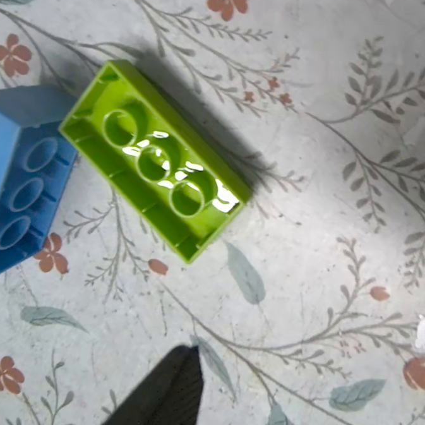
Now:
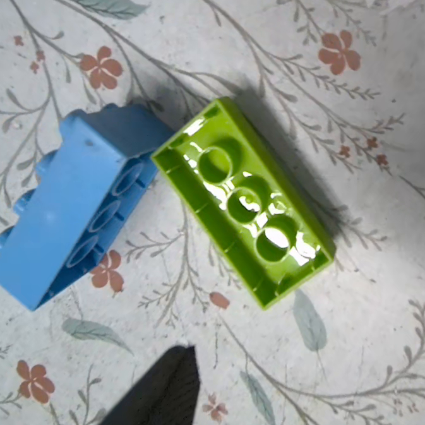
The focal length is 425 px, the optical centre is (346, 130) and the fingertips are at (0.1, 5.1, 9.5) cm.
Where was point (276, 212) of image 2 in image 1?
[194, 168]
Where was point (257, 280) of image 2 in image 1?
[181, 237]
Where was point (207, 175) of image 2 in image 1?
[115, 140]
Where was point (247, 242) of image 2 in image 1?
[166, 200]
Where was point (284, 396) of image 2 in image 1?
[235, 354]
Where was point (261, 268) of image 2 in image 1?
[184, 225]
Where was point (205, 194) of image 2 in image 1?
[120, 160]
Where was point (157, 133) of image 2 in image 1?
[64, 106]
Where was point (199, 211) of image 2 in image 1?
[112, 176]
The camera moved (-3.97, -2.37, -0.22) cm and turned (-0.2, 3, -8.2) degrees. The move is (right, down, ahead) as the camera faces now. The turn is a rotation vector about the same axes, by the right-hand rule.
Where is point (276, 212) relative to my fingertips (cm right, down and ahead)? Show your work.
In image 1: (194, 168)
Lens distortion: small
With the camera's turn undone = (194, 168) rotated by (0.2, -3, 8.2) degrees = (165, 143)
Shift in x = 165 - 276 = -111 px
Pixels from centre = 165 - 346 = -181 px
Depth = (focal length × move right - pixels from centre × move ahead) / shift = (425 × (-3.97) - (-181) × (-0.22)) / (-111) = (-1687.25 - 39.82) / (-111) = -1727.07 / (-111) = 15.6 cm
Right of the camera ≈ -2.6 cm
Down from the camera ≈ 2.8 cm
Offset = (right, down, depth) - fingertips = (-2.6, 2.8, 15.6) - (0.1, 5.1, 9.5) = (-2.7, -2.3, 6.1) cm
If I closed now, would that point be between the fingertips? no
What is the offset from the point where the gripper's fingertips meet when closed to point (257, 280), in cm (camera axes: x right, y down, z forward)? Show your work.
In image 1: (181, 237)
Lens distortion: small
With the camera's turn undone = (181, 237) rotated by (0.2, -3, 8.2) degrees = (141, 211)
Shift in x = 141 - 257 = -116 px
Pixels from centre = 141 - 346 = -205 px
Depth = (focal length × move right - pixels from centre × move ahead) / shift = (425 × (-3.97) - (-205) × (-0.22)) / (-116) = (-1687.25 - 45.1) / (-116) = -1732.35 / (-116) = 14.9 cm
Right of the camera ≈ -3.1 cm
Down from the camera ≈ 5.0 cm
Offset = (right, down, depth) - fingertips = (-3.1, 5.0, 14.9) - (0.1, 5.1, 9.5) = (-3.2, -0.1, 5.4) cm
If I closed now, would that point be between the fingertips? no
